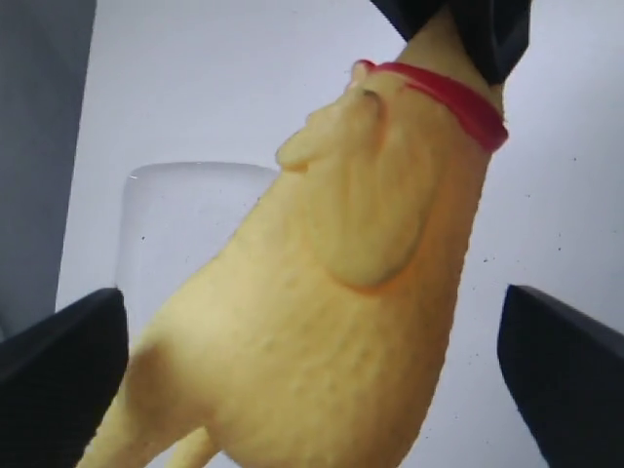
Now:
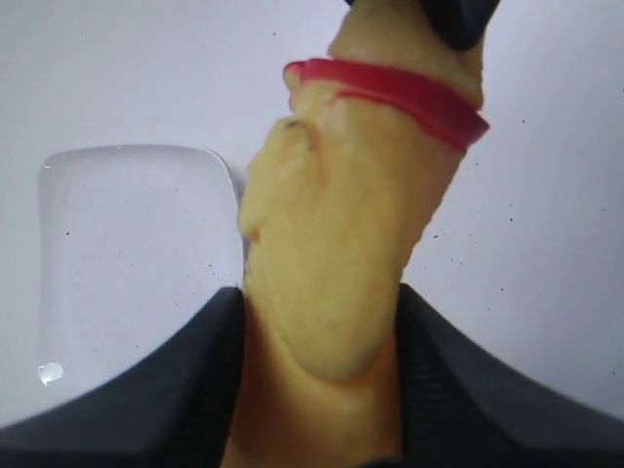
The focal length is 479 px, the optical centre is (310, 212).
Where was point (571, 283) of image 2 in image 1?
[615, 312]
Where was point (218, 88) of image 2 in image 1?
[290, 115]
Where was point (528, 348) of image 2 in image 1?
hidden
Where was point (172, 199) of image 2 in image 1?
[239, 212]
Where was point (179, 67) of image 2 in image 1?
[256, 96]
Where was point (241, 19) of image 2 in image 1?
[315, 56]
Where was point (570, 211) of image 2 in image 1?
[616, 243]
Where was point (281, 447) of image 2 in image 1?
moved
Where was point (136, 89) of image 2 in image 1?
[216, 113]
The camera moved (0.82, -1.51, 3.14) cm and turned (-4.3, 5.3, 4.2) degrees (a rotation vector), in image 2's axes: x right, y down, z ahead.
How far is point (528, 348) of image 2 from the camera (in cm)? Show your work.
Match in image 1: hidden, so can't triangulate
Depth by eye ≈ 28.6 cm
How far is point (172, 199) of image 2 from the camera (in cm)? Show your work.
Match in image 1: (239, 212)
Lens distortion: small
With the camera's turn undone = (239, 212) rotated by (4.3, -5.3, -4.2) degrees = (192, 183)
Parallax in x = 192 - 172 = 20 px
Pixels from centre = 192 - 310 = -118 px
Depth = (focal length · move right - pixels from centre · move ahead) / parallax = (479 · 0.82 - (-118) · 3.14) / 20 = (392.78 - (-370.52)) / 20 = 763.3 / 20 = 38.2 cm
